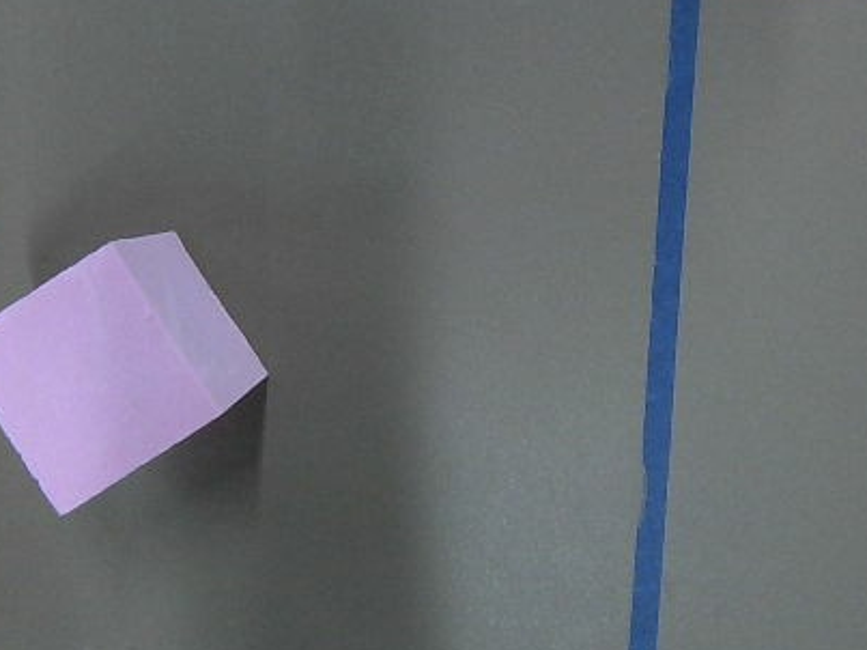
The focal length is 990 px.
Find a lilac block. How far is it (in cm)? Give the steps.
Position in the image: (121, 356)
Edge pixels: (6, 431), (213, 295)
Span in pixels = sqrt((213 - 6)^2 + (431 - 295)^2) = 248 px
True span ≈ 7.9 cm
Depth = focal length * true span / span in pixels = 990 * 7.9 / 248 = 31.5 cm
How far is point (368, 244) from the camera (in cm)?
36.2
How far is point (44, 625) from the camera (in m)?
0.369
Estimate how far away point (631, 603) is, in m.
0.366
